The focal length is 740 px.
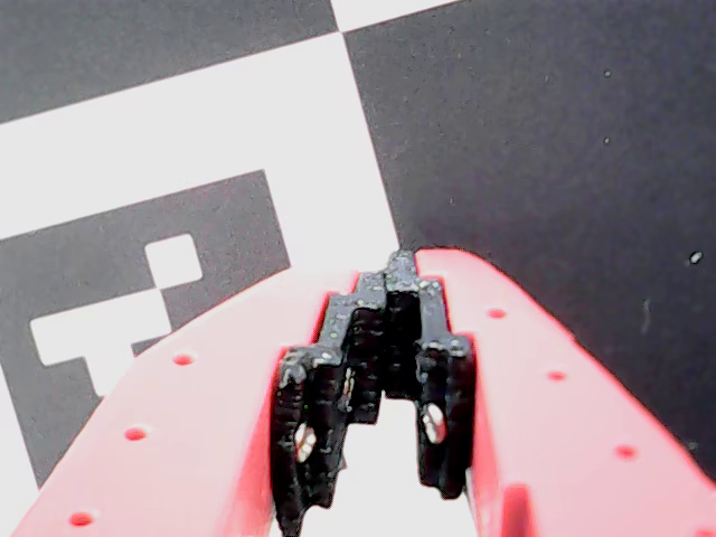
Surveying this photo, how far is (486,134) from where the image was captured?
11.5 cm

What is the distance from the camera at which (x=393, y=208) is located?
0.384ft

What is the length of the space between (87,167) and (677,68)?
0.10m

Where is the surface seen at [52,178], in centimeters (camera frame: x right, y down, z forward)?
(-5.5, -1.4, 11.9)

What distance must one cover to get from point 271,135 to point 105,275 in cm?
3.6

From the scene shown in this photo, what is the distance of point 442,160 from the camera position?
0.12 meters

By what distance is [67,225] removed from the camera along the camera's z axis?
12.0cm

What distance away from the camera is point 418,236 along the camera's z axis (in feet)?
0.39

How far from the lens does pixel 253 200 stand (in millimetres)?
118

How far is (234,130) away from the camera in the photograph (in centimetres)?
11.7

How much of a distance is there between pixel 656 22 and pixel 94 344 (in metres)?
0.10

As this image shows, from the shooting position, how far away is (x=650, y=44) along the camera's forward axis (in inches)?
4.41

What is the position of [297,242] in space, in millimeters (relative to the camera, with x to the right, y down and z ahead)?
(-14, -3, 118)

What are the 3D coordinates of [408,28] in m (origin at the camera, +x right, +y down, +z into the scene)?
(0.004, -0.037, 0.113)

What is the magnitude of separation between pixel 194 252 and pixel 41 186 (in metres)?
0.03

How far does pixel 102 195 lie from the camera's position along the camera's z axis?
0.389 feet

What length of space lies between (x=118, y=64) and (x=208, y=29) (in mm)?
16
